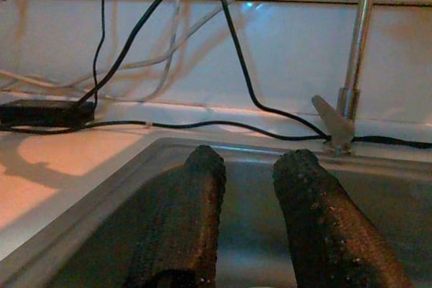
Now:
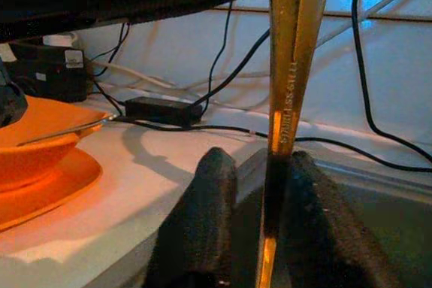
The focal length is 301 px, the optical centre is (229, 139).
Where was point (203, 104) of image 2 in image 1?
[91, 100]
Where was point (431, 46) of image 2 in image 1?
[298, 24]
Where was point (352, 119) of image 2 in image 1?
[241, 98]
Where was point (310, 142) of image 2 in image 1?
[209, 126]
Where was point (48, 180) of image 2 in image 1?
out of view
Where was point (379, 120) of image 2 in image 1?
[266, 97]
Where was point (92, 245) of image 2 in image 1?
out of view
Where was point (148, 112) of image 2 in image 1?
[29, 116]
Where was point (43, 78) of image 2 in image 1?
out of view
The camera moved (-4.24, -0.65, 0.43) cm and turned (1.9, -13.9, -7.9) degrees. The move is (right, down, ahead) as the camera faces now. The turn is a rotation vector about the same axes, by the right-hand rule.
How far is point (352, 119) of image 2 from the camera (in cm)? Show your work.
In image 1: (241, 98)
Lens distortion: small
Without the rotation = (241, 98) rotated by (-1.9, 13.9, 7.9) degrees = (321, 114)
Parallax in x = 321 - 352 = -31 px
Pixels from centre = 321 - 229 = 92 px
Depth = (focal length * move right - pixels from centre * move ahead) / parallax = (301 * (-4.24) - 92 * 0.43) / (-31) = (-1276.24 - 39.56) / (-31) = -1315.8 / (-31) = 42.4 cm
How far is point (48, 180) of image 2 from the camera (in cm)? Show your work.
In image 1: out of view, so can't triangulate
Estimated depth ≈ 27.0 cm
